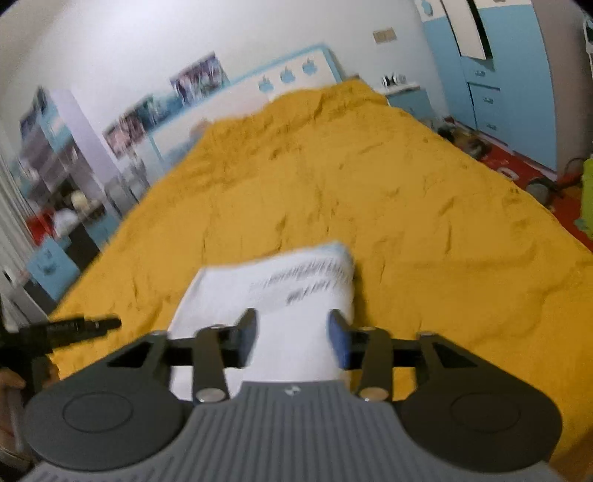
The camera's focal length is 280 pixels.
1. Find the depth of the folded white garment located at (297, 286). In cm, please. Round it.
32 centimeters.
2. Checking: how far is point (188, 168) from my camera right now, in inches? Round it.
59 inches.
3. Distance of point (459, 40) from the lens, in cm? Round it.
110 centimeters.
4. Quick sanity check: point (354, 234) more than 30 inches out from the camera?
No.
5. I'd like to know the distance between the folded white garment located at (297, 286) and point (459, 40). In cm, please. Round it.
182 centimeters.
